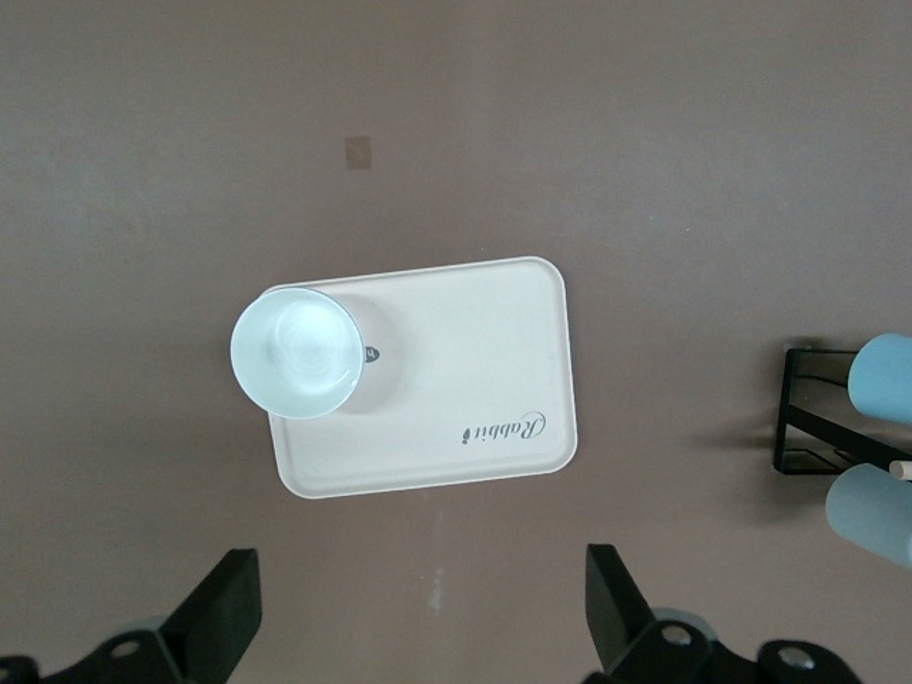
The white cup seen at (295, 338) lies roughly 40.5 cm from the fingertips.
